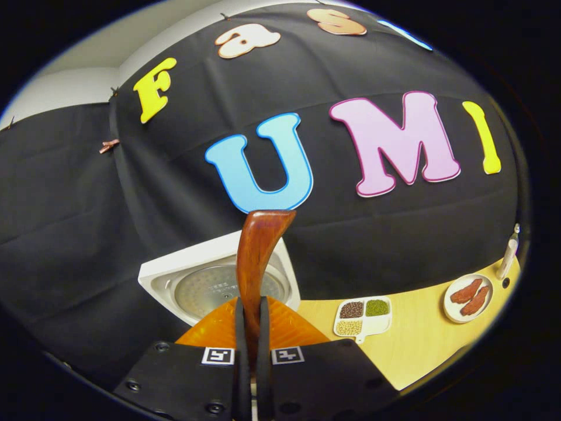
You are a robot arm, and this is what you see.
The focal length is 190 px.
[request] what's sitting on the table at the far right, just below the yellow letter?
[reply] It's a round white plate with reddish-brown pieces of what looks like meat on it.
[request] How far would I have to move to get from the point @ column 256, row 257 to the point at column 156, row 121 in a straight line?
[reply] 73.8 cm
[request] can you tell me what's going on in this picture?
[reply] A fisheye view from a gripper holding a curved brown wooden piece, with a table of food items and a sink-like white basin in front of a black cloth decorated with big colorful letters.
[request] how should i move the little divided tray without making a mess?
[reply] Keep it level and lift it slowly so the small bits in its sections don't spill or mix.
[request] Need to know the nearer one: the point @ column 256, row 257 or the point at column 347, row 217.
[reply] The point @ column 256, row 257
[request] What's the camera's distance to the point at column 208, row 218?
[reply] 61.4 cm
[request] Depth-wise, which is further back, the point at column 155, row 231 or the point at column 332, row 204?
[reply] The point at column 155, row 231
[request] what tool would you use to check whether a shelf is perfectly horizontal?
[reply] a spirit level
